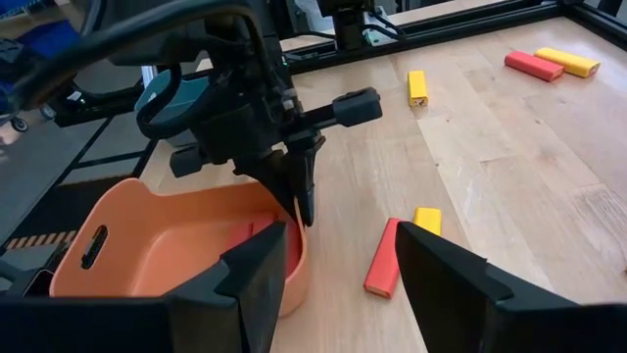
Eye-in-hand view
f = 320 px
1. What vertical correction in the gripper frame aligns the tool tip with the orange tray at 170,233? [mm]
137 down
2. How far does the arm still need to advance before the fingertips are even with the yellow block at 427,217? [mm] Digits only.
176
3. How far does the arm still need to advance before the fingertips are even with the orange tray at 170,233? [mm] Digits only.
228
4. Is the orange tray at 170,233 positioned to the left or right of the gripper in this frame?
left
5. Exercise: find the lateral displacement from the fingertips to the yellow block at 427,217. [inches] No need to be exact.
4 to the right
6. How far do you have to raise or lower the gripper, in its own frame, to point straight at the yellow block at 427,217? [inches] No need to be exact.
3 down
